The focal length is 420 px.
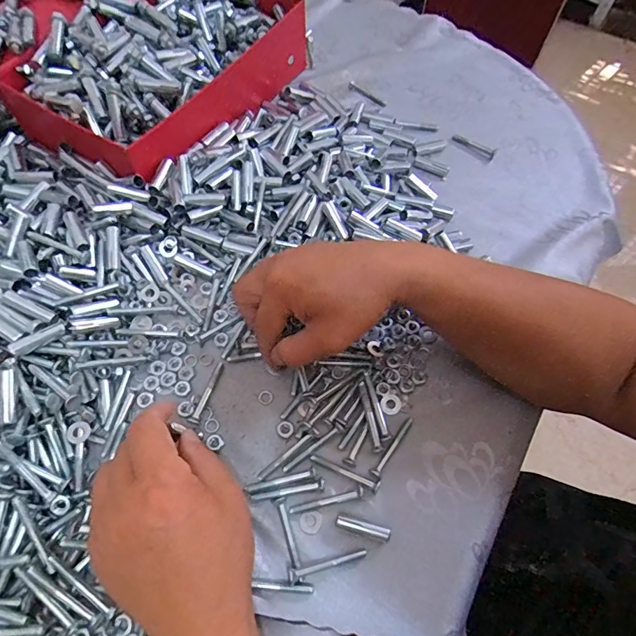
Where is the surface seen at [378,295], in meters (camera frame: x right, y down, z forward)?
(0.041, -0.015, 0.290)

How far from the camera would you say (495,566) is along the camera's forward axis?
1.499ft

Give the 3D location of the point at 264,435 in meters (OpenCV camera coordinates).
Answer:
(-0.043, 0.094, 0.334)

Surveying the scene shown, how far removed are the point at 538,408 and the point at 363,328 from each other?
0.17 m

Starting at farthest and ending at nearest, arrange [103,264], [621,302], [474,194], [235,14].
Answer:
[235,14] → [474,194] → [103,264] → [621,302]

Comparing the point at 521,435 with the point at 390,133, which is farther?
the point at 390,133

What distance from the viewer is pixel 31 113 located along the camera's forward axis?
1.374 ft

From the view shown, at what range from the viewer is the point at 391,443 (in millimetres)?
331

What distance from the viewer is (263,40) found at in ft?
1.63

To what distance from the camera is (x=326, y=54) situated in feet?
1.90

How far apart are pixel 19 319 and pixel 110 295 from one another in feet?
0.22

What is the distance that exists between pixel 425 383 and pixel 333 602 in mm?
178

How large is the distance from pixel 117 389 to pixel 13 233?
0.17m

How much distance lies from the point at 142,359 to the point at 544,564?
0.45 m

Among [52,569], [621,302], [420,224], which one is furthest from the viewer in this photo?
[420,224]

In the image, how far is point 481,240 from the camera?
43.4 centimetres

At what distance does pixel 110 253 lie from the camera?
0.37 m

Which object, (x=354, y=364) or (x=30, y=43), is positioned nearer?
(x=354, y=364)

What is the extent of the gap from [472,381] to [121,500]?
0.919 feet

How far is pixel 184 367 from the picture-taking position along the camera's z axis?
0.36 meters

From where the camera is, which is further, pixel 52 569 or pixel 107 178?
pixel 107 178

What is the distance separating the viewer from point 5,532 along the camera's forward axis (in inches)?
10.85

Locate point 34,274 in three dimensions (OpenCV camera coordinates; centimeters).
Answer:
(-23.0, -3.5, 34.1)
